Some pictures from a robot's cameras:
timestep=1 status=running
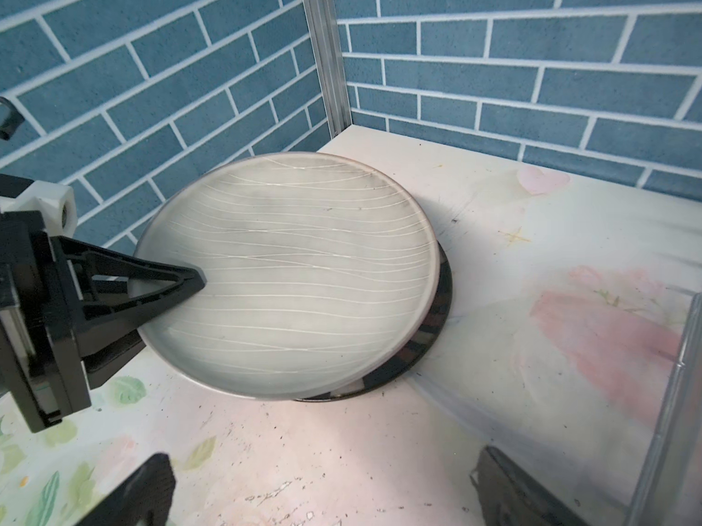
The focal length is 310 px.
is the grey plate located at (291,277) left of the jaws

Yep

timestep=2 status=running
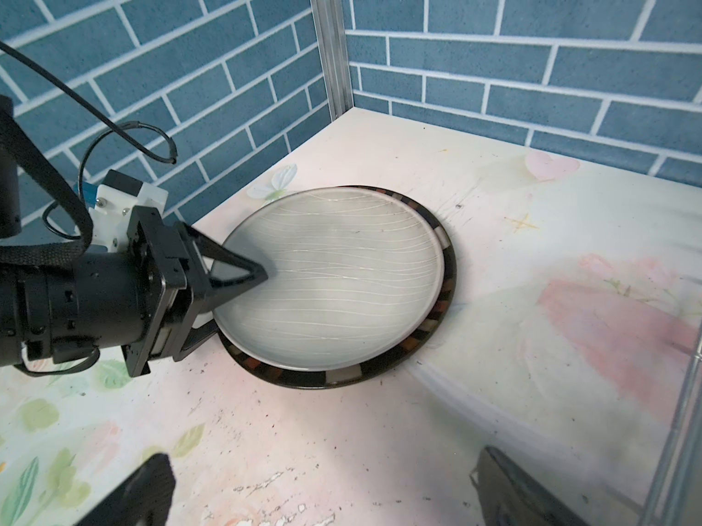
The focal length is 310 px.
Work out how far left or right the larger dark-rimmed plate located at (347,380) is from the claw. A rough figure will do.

1 in right

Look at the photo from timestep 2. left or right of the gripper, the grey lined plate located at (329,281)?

Right

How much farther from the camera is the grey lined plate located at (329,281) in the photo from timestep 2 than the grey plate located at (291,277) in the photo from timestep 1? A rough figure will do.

3 in

